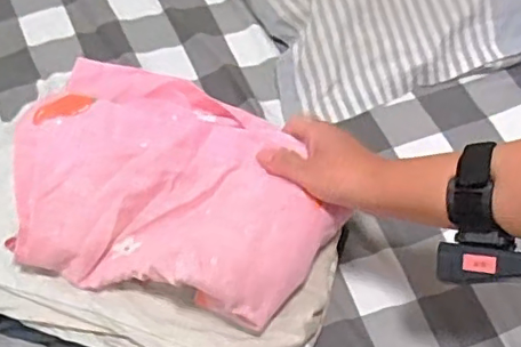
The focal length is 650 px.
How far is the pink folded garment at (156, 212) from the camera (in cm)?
55.8
